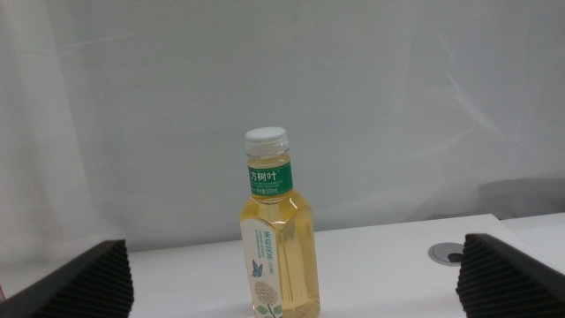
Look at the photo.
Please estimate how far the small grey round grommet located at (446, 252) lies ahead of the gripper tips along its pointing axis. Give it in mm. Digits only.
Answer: 341
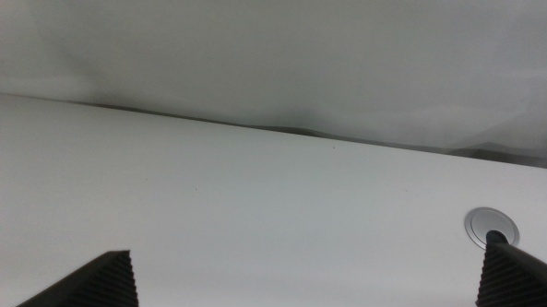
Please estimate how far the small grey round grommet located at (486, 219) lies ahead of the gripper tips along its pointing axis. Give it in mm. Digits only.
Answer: 291
